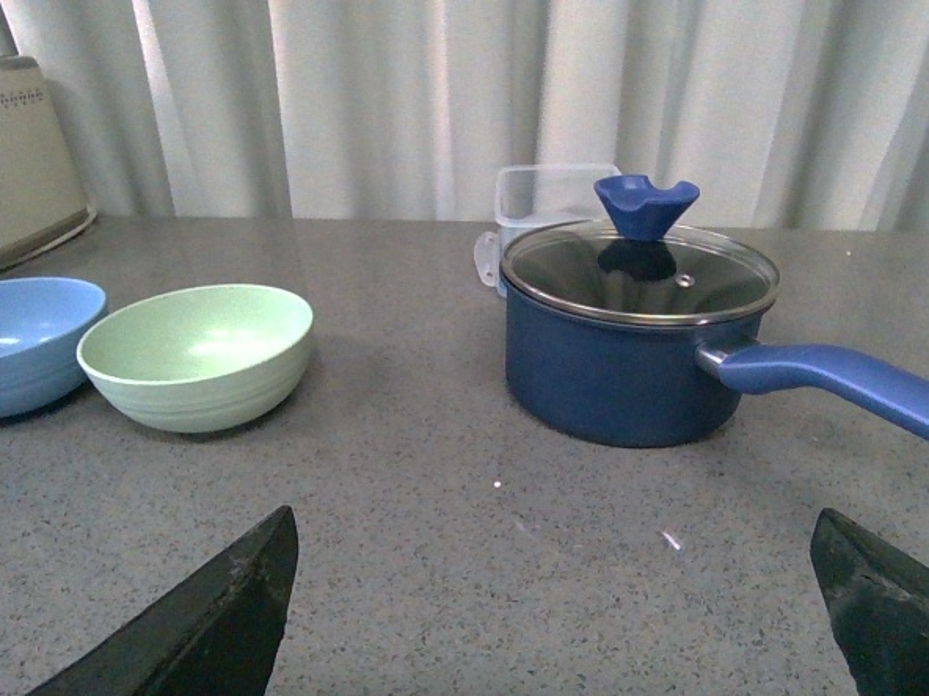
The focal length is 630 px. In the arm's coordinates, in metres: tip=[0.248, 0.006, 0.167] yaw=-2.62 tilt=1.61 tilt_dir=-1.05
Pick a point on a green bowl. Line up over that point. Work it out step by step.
Green bowl: pixel (196, 359)
Where the gripper would land: below the picture
Gap right in the picture ≈ -0.219 m
Gap up in the picture ≈ 0.314 m
Picture right, in the arm's axes = (cos(yaw), sin(yaw)) = (cos(-2.62), sin(-2.62)) = (-0.867, -0.498)
Picture up, in the arm's axes = (-sin(yaw), cos(yaw)) = (0.498, -0.867)
Move = gap right × picture right + gap up × picture up = -0.219 × (-0.867, -0.498) + 0.314 × (0.498, -0.867) = (0.346, -0.163) m
Goal = tip + move = (0.248, 0.006) + (0.346, -0.163) = (0.594, -0.157) m
Length of the move = √(0.346² + (-0.163)²) = 0.382 m
Lined up before the move (within 0.02 m)? 0.382 ≥ 0.02, so no
